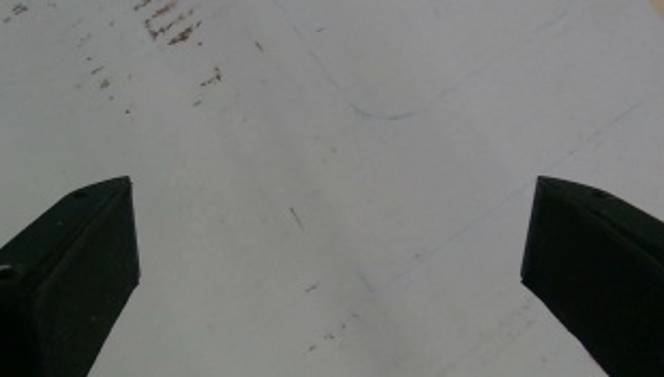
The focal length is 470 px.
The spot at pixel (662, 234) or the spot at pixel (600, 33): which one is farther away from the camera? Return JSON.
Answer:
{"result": "spot at pixel (600, 33)"}
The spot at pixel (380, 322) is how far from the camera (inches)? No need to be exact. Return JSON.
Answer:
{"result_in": 10}
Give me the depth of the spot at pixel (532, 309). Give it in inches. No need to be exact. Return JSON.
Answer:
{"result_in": 11}
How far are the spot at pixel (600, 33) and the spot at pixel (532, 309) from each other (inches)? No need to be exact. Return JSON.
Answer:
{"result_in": 7}
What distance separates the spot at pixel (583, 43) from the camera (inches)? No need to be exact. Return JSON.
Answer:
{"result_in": 12}
